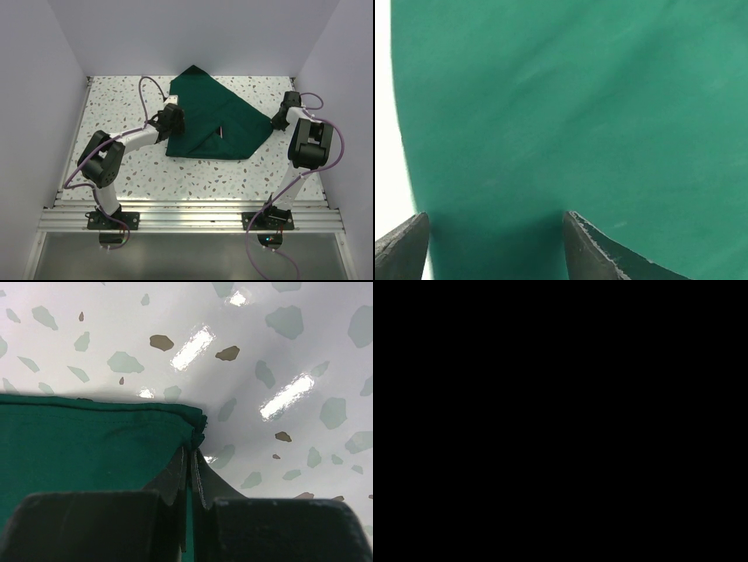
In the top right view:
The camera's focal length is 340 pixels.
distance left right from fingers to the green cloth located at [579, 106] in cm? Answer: That's 4.4 centimetres to the right.
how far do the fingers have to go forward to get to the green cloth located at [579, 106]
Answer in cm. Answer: 6.7 centimetres forward.
